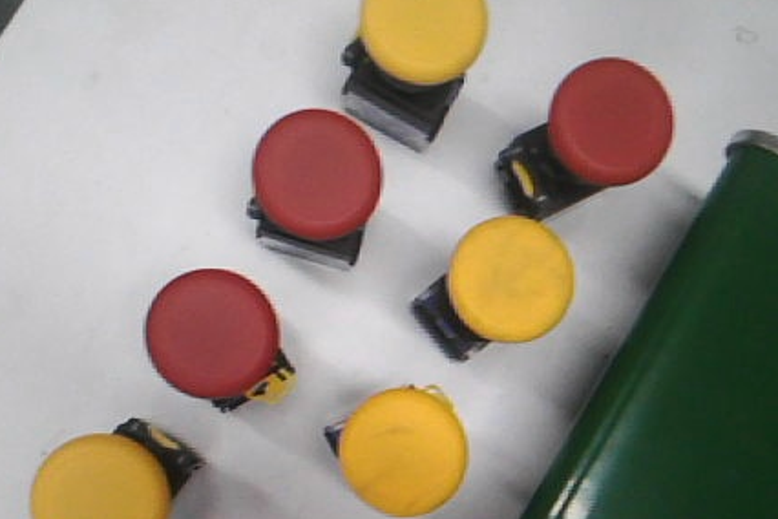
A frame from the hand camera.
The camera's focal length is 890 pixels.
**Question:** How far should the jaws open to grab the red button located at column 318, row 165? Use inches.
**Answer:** I'd put it at 1.4 in.

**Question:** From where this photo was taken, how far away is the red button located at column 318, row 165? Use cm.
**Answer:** 25.9 cm, roughly.

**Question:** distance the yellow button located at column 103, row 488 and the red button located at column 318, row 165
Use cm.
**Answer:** Somewhere around 11.0 cm.

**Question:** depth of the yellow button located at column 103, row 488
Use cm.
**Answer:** I'd estimate 25.2 cm.

